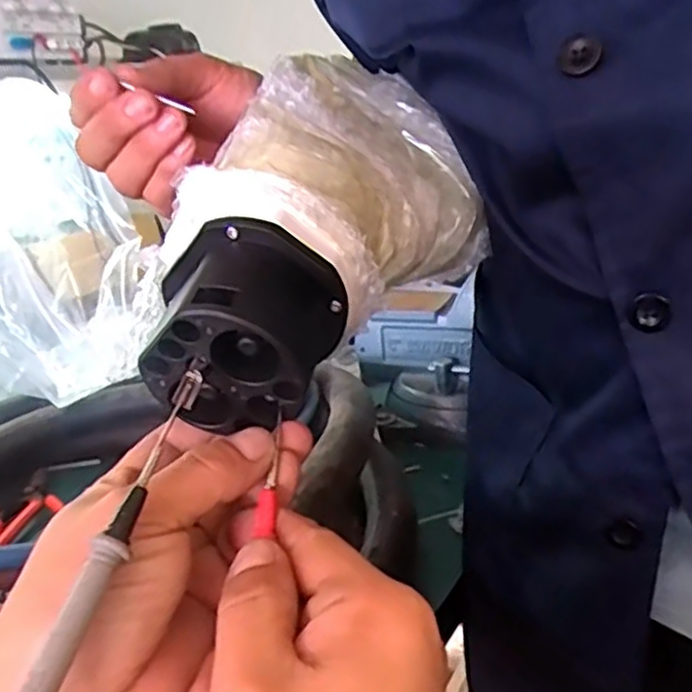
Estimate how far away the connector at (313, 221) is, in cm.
36.1
